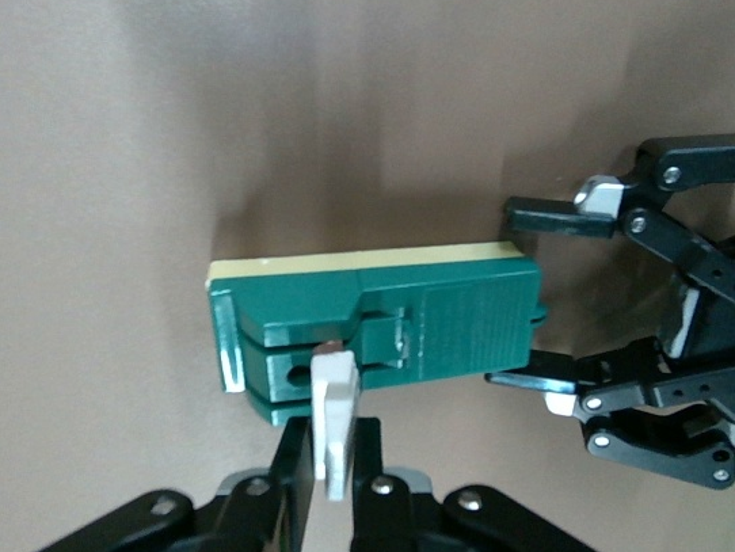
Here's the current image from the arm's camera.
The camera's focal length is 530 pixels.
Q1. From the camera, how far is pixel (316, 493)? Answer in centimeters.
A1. 25.3 centimeters

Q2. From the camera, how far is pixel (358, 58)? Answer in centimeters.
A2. 17.6 centimeters

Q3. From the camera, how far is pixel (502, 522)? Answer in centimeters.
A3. 10.3 centimeters

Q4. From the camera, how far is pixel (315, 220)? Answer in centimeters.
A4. 19.6 centimeters

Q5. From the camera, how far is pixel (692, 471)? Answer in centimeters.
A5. 21.2 centimeters

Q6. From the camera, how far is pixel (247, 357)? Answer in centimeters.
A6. 17.7 centimeters

